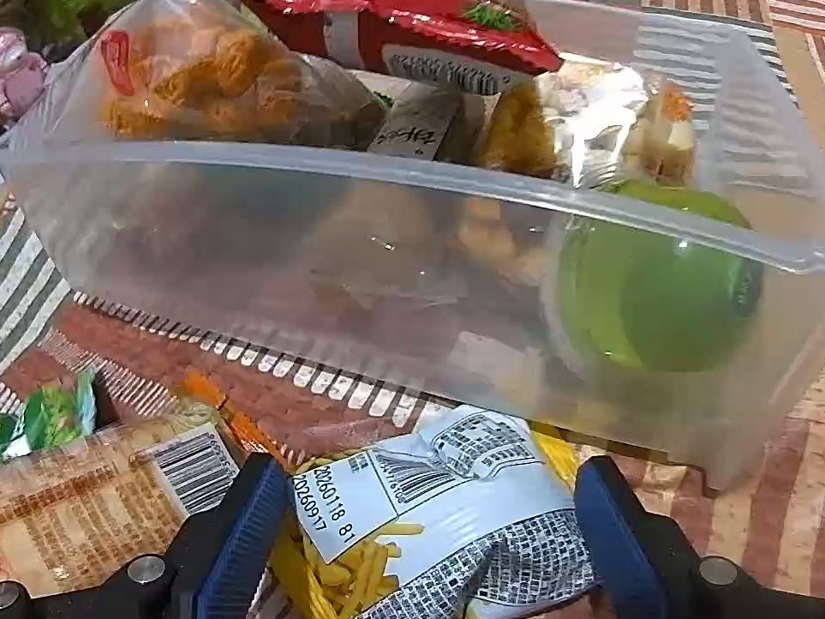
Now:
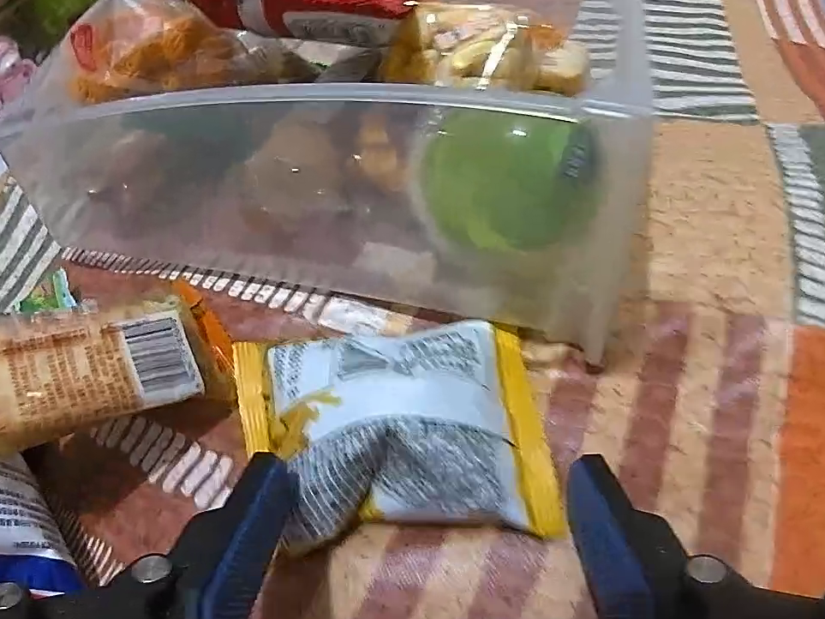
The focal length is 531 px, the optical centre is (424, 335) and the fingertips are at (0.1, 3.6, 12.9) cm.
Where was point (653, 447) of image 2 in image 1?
[763, 572]
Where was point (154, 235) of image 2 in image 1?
[192, 293]
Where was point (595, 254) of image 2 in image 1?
[750, 387]
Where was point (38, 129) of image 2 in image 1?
[60, 161]
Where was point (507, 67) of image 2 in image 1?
[637, 141]
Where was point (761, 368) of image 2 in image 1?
out of view
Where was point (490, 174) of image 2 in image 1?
[644, 290]
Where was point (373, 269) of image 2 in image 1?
[472, 368]
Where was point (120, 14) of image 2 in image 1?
[163, 21]
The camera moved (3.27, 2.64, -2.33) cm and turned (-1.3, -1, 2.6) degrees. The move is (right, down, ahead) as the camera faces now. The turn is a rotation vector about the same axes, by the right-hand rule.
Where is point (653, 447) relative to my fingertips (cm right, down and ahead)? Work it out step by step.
Match in image 1: (763, 572)
Lens distortion: too large to triangulate
Depth ≈ 13.1 cm
Right of the camera ≈ 6.2 cm
Down from the camera ≈ 3.0 cm
From the fingertips = (right, down, depth) − fingertips = (6.2, 3.0, 13.1) − (0.1, 3.6, 12.9) = (6.1, -0.6, 0.2) cm
Between the fingers? no
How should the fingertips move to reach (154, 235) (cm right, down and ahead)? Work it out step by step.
Match in image 1: (192, 293)
Lens distortion: too large to triangulate
Depth ≈ 17.6 cm
Right of the camera ≈ -10.0 cm
Down from the camera ≈ -3.7 cm
From the fingertips = (right, down, depth) − fingertips = (-10.0, -3.7, 17.6) − (0.1, 3.6, 12.9) = (-10.1, -7.3, 4.7) cm
Between the fingers? no
